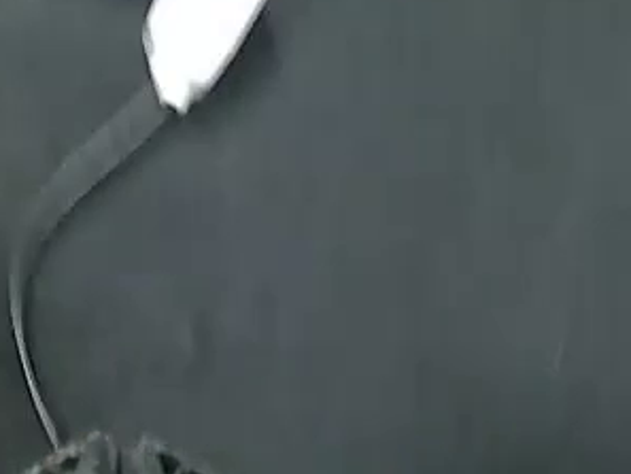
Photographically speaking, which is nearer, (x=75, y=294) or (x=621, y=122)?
(x=75, y=294)

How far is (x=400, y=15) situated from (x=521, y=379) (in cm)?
12.9

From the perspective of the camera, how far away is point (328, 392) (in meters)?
0.30

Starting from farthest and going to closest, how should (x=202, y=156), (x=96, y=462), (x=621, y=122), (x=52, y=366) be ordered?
1. (x=621, y=122)
2. (x=202, y=156)
3. (x=52, y=366)
4. (x=96, y=462)

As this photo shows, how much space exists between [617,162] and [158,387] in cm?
17.8

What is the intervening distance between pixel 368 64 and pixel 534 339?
10.6 cm

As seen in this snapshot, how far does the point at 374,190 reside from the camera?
323 mm

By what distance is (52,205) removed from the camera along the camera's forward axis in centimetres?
28.9

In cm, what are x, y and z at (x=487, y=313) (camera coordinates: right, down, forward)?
(5.6, 2.5, 32.3)

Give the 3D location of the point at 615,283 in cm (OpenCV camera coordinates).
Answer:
(10.0, 1.6, 33.9)

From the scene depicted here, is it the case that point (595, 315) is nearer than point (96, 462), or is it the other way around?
point (96, 462)

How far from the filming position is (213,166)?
308mm

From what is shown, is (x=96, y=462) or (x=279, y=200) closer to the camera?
(x=96, y=462)

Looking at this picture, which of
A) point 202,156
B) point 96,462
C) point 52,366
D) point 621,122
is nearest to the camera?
point 96,462

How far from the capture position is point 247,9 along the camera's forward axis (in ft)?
1.01

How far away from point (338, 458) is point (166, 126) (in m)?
0.12

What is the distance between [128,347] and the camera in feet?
0.94

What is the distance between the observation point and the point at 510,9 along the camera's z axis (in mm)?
356

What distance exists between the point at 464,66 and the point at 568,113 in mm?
40

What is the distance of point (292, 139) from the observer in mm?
319

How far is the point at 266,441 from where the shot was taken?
290 millimetres

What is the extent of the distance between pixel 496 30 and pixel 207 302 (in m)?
0.14

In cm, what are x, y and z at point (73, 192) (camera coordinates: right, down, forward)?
(-7.4, -1.4, 29.2)
